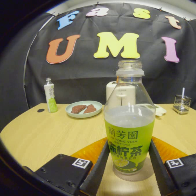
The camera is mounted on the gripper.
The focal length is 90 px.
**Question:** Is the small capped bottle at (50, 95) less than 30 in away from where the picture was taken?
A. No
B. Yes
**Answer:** B

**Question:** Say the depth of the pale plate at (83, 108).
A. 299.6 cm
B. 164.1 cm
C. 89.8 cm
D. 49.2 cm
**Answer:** D

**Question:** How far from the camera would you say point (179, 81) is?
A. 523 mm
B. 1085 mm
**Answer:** A

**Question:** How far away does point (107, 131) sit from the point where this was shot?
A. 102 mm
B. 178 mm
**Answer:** A

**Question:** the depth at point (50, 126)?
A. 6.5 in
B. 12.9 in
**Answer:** B

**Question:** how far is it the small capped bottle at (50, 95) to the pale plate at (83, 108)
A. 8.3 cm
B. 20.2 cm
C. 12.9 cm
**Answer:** B

